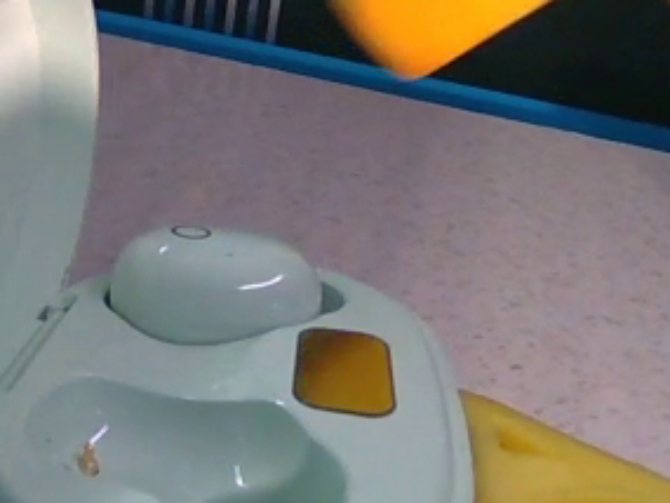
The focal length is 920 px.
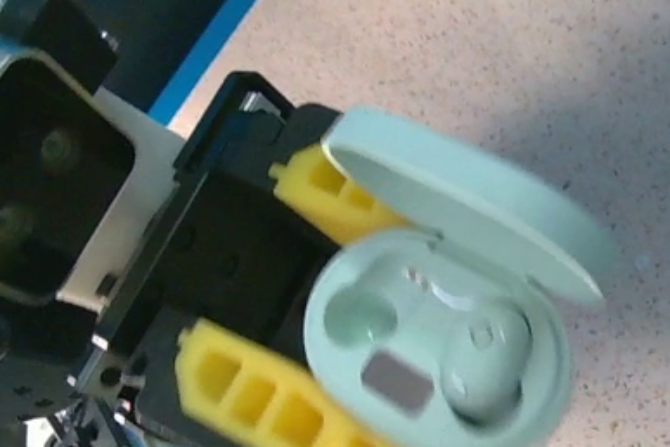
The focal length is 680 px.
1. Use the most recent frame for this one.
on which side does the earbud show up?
right
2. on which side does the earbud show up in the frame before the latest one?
left
